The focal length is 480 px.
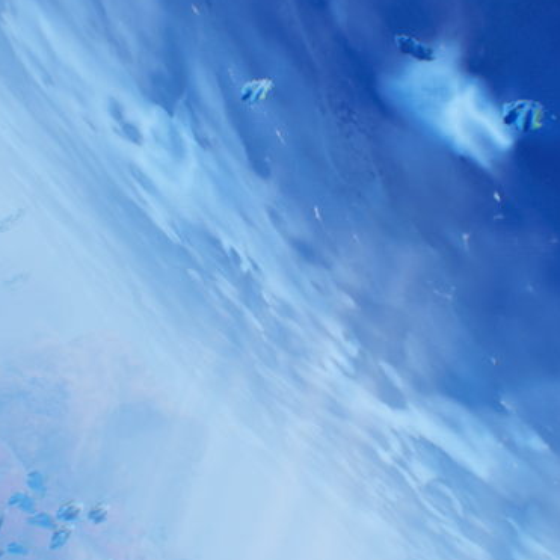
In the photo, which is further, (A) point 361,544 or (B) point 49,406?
(A) point 361,544

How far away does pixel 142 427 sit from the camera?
109 ft

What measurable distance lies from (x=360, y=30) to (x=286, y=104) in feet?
9.22

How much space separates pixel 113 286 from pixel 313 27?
39.9 metres

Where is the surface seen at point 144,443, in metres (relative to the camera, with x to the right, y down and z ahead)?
(-10.45, 12.27, 38.36)

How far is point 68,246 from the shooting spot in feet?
155

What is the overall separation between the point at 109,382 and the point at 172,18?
25585mm

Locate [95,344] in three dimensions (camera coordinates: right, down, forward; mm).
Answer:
(-13013, 4407, 34549)

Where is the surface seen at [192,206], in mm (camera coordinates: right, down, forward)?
(-3258, -2799, 17653)

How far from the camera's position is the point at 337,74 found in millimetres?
8444

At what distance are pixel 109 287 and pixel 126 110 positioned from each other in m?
33.8

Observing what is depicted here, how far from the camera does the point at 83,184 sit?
2654cm

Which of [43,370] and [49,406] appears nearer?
[49,406]

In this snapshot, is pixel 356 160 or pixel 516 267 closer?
pixel 516 267

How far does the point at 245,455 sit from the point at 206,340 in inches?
1475

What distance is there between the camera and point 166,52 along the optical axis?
38.1 feet

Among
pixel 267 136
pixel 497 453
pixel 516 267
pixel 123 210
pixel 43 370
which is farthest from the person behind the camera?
pixel 43 370

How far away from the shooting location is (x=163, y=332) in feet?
141

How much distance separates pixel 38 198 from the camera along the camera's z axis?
40.2m

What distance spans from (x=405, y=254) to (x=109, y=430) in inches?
967

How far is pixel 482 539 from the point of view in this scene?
70.7 ft

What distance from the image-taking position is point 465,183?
829 cm

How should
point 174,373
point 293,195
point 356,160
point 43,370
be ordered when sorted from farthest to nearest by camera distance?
1. point 174,373
2. point 43,370
3. point 293,195
4. point 356,160
